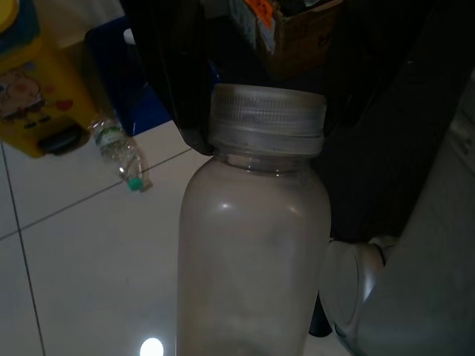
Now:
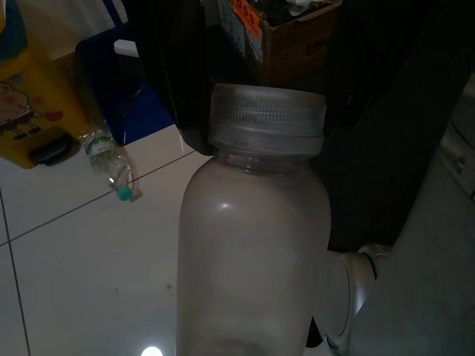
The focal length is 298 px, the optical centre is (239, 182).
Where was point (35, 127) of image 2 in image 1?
[45, 116]
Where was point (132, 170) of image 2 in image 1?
[142, 160]
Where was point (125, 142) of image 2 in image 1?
[134, 133]
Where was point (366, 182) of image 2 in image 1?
[376, 176]
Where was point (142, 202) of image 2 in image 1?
[151, 193]
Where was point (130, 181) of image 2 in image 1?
[140, 171]
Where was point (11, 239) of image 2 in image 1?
[21, 228]
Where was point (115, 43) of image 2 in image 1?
[124, 32]
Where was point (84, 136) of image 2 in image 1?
[94, 126]
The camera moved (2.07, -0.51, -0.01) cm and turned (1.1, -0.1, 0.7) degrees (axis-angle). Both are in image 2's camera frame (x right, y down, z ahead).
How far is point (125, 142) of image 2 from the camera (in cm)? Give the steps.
In image 1: (134, 133)
Lens distortion: small
Corrected for the turn = (134, 133) rotated by (-1.1, 0.1, -0.7) degrees = (134, 140)
Disparity in x = 134 − 125 = 9 px, too small to triangulate
Depth by eye ≈ 62.1 cm
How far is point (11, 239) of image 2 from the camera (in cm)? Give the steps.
In image 1: (21, 228)
Lens distortion: small
Corrected for the turn = (21, 228) rotated by (-1.1, 0.1, -0.7) degrees = (22, 236)
Disparity in x = 22 − 11 = 11 px
Pixels from centre = 22 − 239 = -217 px
Depth = (focal length × move right − pixels from centre × move ahead) / disparity = (298 × 2.07 − (-217) × (-0.01)) / 11 = (616.86 − 2.17) / 11 = 614.69 / 11 = 55.9 cm
